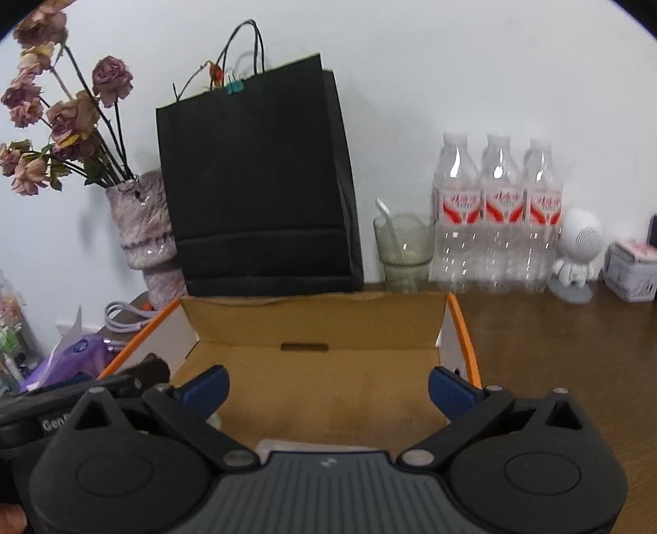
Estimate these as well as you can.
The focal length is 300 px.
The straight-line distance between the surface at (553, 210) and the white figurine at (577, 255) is 0.080 m.
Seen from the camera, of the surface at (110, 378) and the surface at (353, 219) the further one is the surface at (353, 219).
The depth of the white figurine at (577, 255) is 0.332 m.
